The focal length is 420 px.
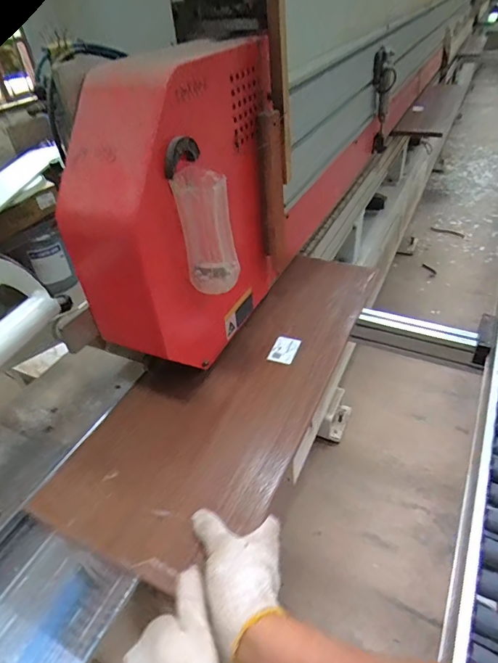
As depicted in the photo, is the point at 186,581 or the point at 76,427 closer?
the point at 186,581

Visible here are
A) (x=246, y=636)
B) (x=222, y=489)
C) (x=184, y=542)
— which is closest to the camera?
(x=246, y=636)

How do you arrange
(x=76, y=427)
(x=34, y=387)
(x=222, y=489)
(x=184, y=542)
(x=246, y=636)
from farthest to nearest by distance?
(x=34, y=387) → (x=76, y=427) → (x=222, y=489) → (x=184, y=542) → (x=246, y=636)

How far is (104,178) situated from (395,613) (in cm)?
139.5

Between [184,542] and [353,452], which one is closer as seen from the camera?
[184,542]

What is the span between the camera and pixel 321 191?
1.623m

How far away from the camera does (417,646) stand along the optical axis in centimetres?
115.9

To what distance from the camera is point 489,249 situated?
2513 millimetres

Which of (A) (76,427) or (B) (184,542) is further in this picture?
(A) (76,427)

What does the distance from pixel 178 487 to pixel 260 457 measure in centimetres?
11.4

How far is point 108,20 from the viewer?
0.659 m

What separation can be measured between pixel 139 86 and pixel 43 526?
0.521 meters

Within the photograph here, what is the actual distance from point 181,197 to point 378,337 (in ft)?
2.085

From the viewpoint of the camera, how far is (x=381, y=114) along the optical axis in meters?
1.407

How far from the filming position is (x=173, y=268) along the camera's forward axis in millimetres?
525

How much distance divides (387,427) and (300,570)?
0.667 metres

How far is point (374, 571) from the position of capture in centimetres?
132.8

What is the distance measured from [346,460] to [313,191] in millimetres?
1054

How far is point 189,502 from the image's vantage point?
0.525 m

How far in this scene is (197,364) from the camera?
641 mm

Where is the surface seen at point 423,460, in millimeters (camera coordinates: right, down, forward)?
(678, 500, 1622)

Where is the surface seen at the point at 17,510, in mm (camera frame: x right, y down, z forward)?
(-289, 223, 521)

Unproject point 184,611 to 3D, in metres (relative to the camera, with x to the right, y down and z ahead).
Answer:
(-0.061, 0.267, 0.399)
